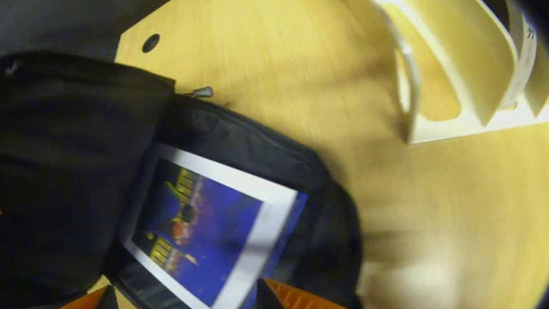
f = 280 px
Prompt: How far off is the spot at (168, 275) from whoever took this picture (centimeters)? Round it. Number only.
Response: 25

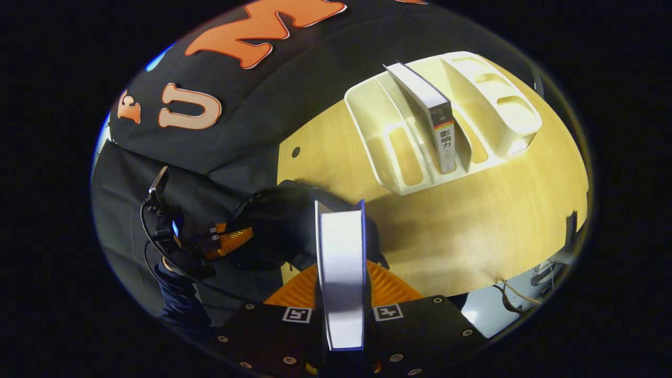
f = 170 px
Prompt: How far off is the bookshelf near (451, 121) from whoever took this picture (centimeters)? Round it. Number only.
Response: 15

